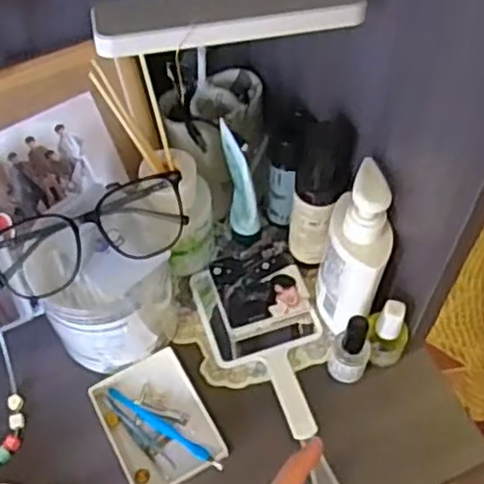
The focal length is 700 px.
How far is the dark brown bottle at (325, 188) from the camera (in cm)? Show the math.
Opposite edges: (337, 114), (311, 265)
Physical size ≈ 12.0 cm
Size in the image = sqrt((337 - 311)^2 + (265 - 114)^2) = 153 px
Depth = focal length * physical size / size in the image = 700 * 12.0 / 153 = 54.9 cm
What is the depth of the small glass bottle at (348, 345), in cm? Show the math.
Opposite edges: (361, 315), (341, 383)
Physical size ≈ 5.2 cm
Size in the image = sqrt((361 - 341)^2 + (383 - 315)^2) = 71 px
Depth = focal length * physical size / size in the image = 700 * 5.2 / 71 = 51.3 cm
